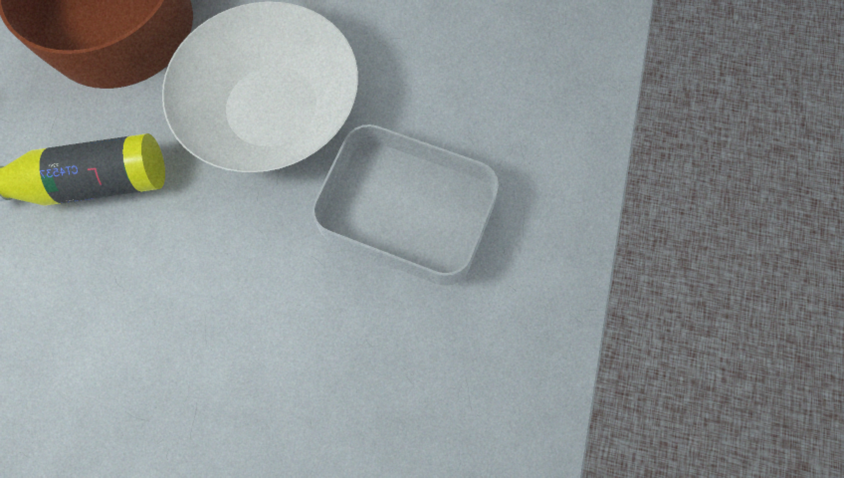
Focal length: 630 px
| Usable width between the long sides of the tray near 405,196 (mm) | 100 |
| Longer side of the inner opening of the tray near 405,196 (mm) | 133 |
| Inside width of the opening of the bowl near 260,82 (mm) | 167 |
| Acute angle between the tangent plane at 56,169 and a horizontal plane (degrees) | 18 |
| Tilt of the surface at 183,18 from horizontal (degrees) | 83 |
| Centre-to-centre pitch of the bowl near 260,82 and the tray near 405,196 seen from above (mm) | 163 |
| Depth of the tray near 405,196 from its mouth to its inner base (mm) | 30 |
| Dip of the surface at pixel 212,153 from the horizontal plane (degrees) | 44 |
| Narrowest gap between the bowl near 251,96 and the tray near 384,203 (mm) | 9 |
